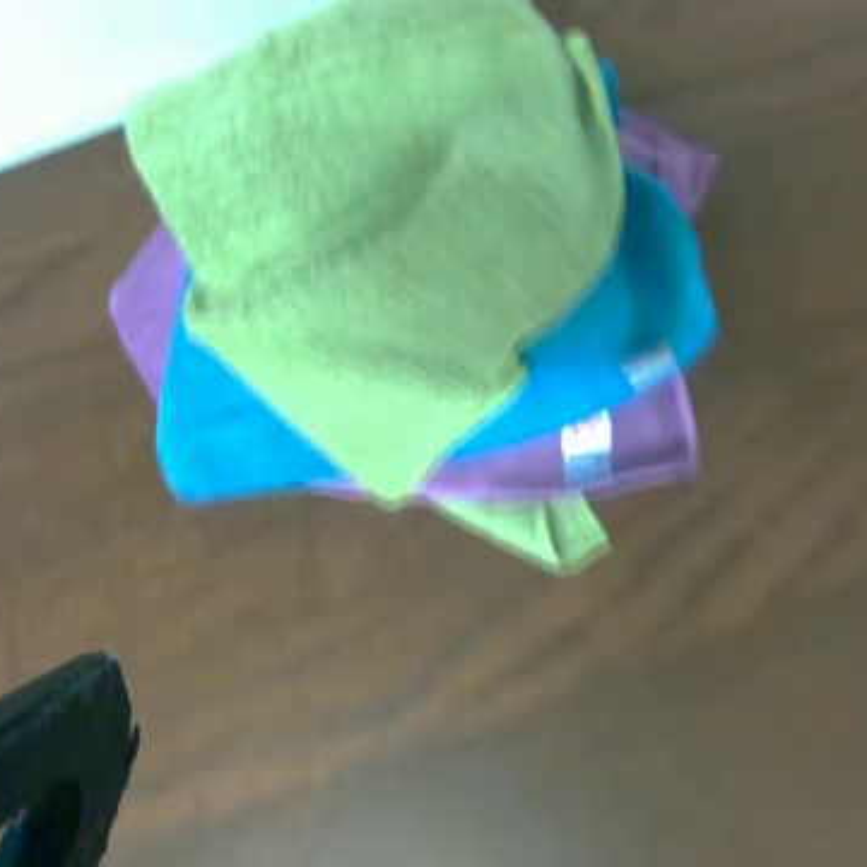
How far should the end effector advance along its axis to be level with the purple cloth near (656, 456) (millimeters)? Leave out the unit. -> 222
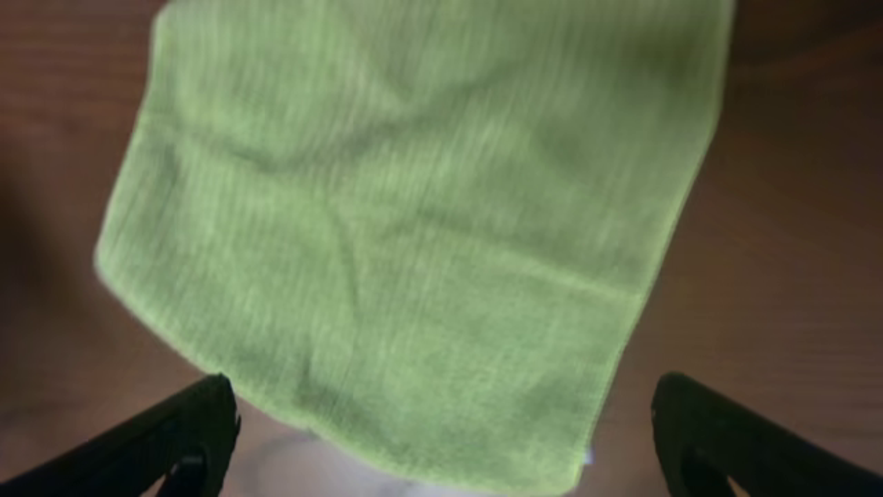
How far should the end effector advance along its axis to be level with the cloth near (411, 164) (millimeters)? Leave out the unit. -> 170
